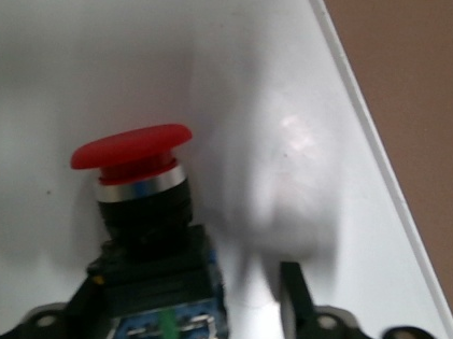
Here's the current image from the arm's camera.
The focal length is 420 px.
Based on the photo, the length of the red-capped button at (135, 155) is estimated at 1.3 in.
